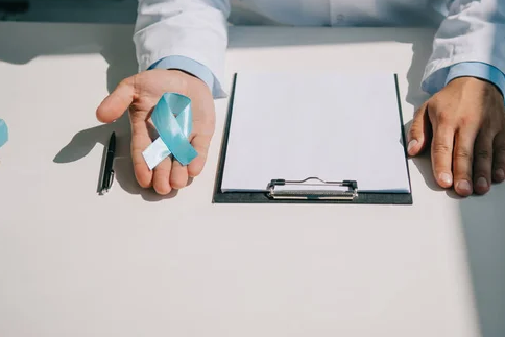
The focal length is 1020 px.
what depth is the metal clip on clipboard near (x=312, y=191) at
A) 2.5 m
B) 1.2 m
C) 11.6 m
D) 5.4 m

B)

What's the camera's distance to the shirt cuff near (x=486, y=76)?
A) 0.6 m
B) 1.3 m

B)

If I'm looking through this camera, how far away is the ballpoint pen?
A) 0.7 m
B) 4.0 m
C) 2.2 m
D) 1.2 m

D)

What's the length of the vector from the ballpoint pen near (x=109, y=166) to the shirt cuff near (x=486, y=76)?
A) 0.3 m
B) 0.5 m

B)

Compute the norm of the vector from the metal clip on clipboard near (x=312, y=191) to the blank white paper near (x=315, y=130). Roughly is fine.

0.1 m.

